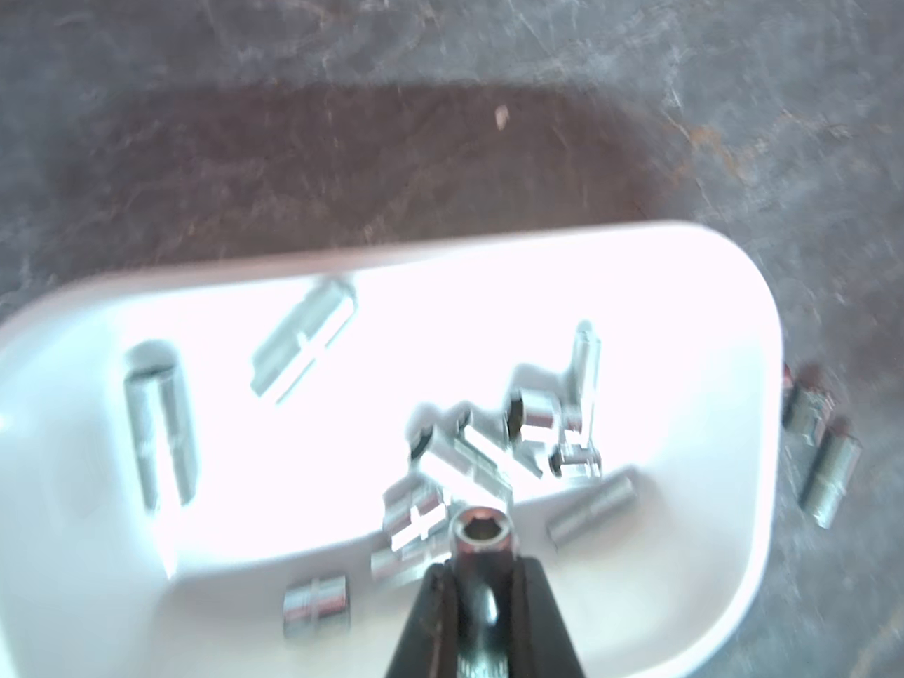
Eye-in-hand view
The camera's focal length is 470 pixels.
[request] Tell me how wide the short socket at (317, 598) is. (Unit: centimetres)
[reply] 2.6 cm
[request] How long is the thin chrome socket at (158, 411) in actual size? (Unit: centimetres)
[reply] 4.6 cm
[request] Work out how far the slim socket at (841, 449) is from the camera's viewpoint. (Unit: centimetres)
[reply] 26.5 cm
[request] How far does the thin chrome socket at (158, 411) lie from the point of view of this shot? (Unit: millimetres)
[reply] 164 mm
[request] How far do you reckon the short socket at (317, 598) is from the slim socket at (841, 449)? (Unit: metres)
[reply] 0.281 m
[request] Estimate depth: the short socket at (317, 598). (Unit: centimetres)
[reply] 19.2 cm
